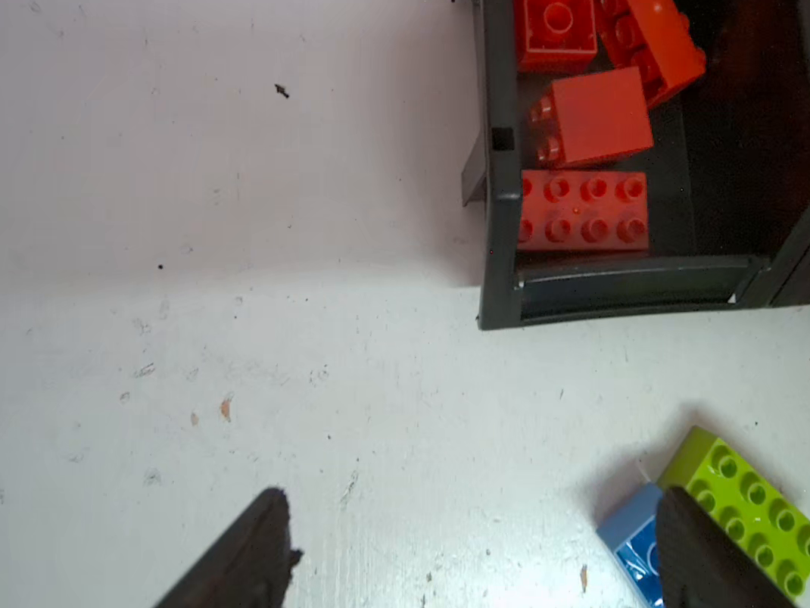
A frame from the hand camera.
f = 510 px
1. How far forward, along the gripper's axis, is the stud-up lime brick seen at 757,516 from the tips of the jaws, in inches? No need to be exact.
3in forward.
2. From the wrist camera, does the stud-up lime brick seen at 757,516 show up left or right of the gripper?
From what I can see, right.
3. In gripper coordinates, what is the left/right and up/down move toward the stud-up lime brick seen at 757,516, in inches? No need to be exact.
The gripper should go 5in right and 4in down.
